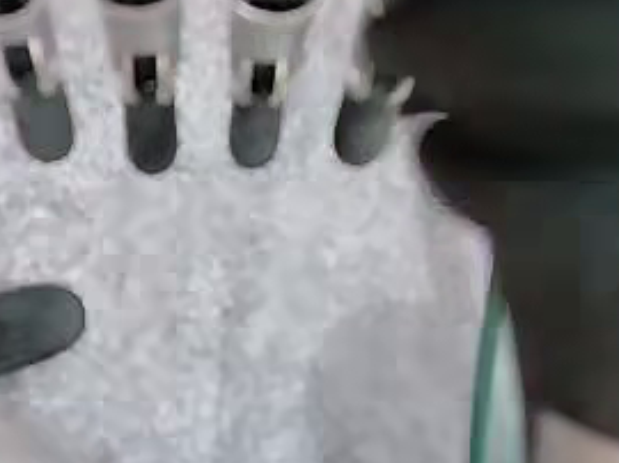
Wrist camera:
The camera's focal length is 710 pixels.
Operator: distance camera point (x=196, y=230)
Measure in cm. Round it.
Robot: Approximately 64 centimetres
Operator: how much further back is point (x=365, y=301) compared to point (x=521, y=131)
Measure in cm. Round it.
Robot: Approximately 60 centimetres
Operator: point (x=478, y=69) further from lens than point (x=324, y=250)
Yes or no?
Robot: No
Operator: Which is more close to camera, point (x=273, y=193) or point (x=65, y=383)?
Robot: Point (x=65, y=383)
Operator: Find the real distance, not the image one, between point (x=478, y=69) and point (x=65, y=383). Measure in cm. Round it.
Robot: Approximately 56 centimetres
